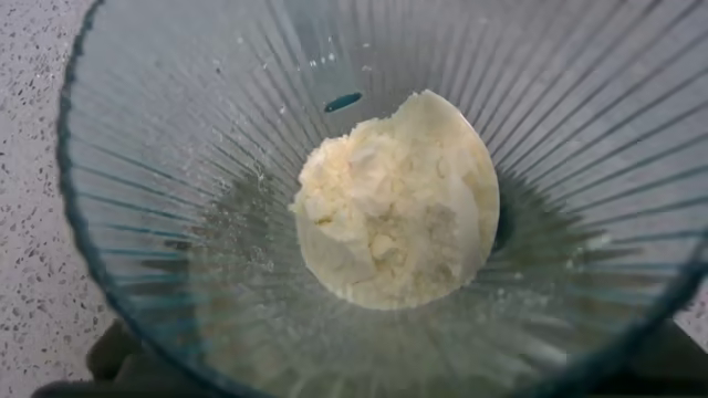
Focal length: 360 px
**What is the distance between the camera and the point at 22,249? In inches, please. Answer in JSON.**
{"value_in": 6.5}

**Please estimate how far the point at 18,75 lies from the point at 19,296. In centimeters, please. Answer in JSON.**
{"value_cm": 12.0}

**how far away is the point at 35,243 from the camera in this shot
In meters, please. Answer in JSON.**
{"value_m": 0.164}

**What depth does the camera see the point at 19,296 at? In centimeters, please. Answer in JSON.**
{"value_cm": 15.8}

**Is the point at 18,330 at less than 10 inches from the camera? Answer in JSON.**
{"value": true}

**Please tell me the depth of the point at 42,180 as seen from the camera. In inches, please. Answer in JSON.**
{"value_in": 6.8}

